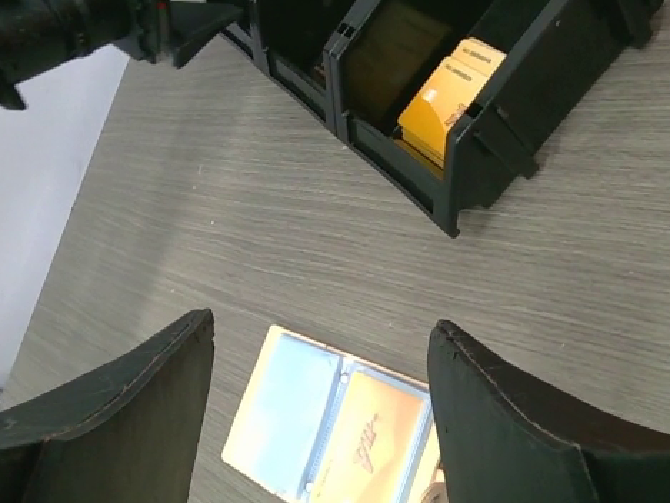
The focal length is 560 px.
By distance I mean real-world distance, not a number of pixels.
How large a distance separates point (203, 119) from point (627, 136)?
1.302ft

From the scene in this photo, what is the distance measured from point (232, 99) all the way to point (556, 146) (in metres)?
0.325

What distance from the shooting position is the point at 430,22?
35.5 cm

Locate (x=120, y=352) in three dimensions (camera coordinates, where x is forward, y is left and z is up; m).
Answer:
(0.533, 0.206, -0.097)

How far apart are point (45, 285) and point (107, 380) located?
2.177ft

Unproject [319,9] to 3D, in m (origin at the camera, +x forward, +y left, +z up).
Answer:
(0.440, 0.012, 0.190)

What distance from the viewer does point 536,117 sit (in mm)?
295

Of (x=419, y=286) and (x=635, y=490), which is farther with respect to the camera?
(x=419, y=286)

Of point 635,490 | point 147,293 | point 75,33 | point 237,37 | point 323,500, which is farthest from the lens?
point 147,293

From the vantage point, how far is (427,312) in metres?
0.339

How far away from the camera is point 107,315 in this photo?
0.567m

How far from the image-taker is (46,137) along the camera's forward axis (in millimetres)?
693

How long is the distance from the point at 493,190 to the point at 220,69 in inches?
13.98

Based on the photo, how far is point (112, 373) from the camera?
100 millimetres

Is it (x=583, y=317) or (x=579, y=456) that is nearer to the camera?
(x=579, y=456)

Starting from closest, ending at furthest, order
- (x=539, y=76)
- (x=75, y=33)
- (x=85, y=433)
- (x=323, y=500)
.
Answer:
(x=85, y=433) < (x=539, y=76) < (x=323, y=500) < (x=75, y=33)

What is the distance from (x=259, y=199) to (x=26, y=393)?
0.391 meters

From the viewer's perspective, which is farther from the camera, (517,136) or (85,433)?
(517,136)

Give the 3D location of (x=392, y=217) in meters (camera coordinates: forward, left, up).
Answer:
(0.377, -0.038, 0.022)

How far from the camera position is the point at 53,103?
0.693 meters

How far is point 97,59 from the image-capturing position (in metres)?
0.718

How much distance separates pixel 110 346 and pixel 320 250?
26.9 cm

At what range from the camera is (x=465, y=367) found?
0.361 feet
